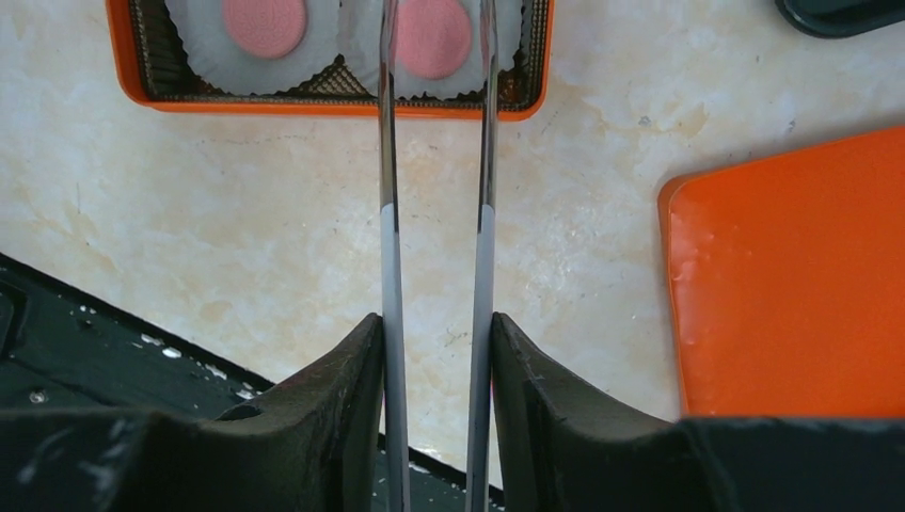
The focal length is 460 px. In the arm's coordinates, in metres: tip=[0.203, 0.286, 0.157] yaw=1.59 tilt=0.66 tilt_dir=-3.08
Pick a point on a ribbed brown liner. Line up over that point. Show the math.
Ribbed brown liner: pixel (171, 82)
Spot straight below the gripper: (451, 244)
Gap right in the image ≈ -0.145 m
Gap up in the image ≈ 0.090 m
Image right, in the arm's axes = (cos(yaw), sin(yaw)) = (cos(1.59), sin(1.59)) = (-0.019, 1.000)
Image up, in the arm's axes = (-sin(yaw), cos(yaw)) = (-1.000, -0.019)
Move = gap right × image right + gap up × image up = -0.145 × (-0.019, 1.000) + 0.090 × (-1.000, -0.019) = (-0.087, -0.147) m
Target = tip + move = (0.203, 0.286) + (-0.087, -0.147) = (0.116, 0.139) m
Distance to move = √((-0.087)² + (-0.147)²) = 0.171 m
Lined up before moving (within 0.02 m)? 0.171 ≥ 0.02, so no
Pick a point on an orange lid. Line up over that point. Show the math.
Orange lid: pixel (783, 224)
Spot straight below the gripper: (451, 244)
Gap right in the image ≈ 0.202 m
Gap up in the image ≈ 0.016 m
Image right, in the arm's axes = (cos(yaw), sin(yaw)) = (cos(1.59), sin(1.59)) = (-0.019, 1.000)
Image up, in the arm's axes = (-sin(yaw), cos(yaw)) = (-1.000, -0.019)
Move = gap right × image right + gap up × image up = 0.202 × (-0.019, 1.000) + 0.016 × (-1.000, -0.019) = (-0.020, 0.202) m
Target = tip + move = (0.203, 0.286) + (-0.020, 0.202) = (0.183, 0.488) m
Distance to move = √((-0.020)² + 0.202²) = 0.203 m
Lined up before moving (within 0.02 m)? 0.203 ≥ 0.02, so no
